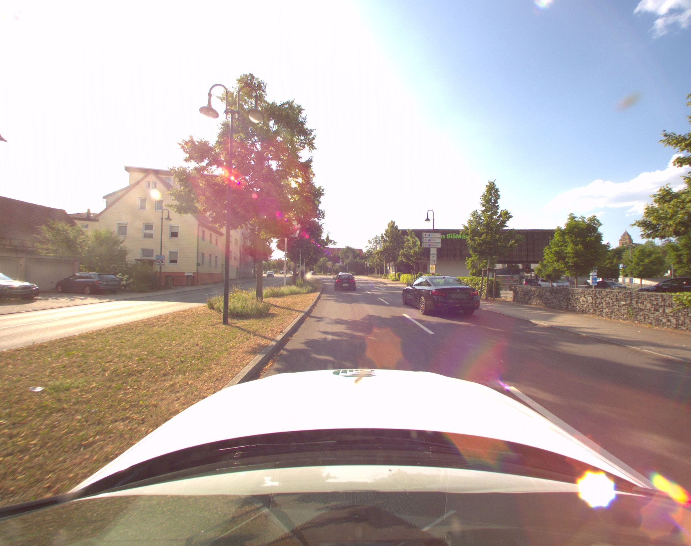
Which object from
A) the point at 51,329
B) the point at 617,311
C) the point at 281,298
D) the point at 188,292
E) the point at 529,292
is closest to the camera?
the point at 51,329

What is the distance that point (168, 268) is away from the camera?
28.1 metres

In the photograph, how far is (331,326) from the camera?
732 centimetres

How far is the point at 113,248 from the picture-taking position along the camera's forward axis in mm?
21179

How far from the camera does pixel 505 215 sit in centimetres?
1221

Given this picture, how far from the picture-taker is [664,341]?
17.3 feet

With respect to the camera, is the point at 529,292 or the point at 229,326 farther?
the point at 529,292

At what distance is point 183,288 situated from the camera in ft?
81.1

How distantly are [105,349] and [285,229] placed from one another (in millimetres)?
6456

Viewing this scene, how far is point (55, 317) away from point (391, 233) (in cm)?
3350

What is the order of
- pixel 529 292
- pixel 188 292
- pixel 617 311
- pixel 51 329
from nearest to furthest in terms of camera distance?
pixel 51 329 → pixel 617 311 → pixel 529 292 → pixel 188 292

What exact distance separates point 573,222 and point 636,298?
42.3 ft

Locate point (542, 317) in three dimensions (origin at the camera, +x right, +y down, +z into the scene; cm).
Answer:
(604, 142, 811)

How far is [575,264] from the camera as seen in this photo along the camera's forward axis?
1707cm

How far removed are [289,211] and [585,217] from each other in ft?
62.8

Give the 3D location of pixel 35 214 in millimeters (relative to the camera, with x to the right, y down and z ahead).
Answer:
(-36975, -6639, 30352)

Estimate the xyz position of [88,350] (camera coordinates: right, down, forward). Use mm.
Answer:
(-4664, 1392, 4602)

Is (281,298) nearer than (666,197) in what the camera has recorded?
No

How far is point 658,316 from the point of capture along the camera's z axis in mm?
6685

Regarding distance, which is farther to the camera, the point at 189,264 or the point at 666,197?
the point at 189,264

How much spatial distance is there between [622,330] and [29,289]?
23.5 m

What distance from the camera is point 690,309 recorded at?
240 inches

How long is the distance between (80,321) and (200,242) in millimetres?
23830
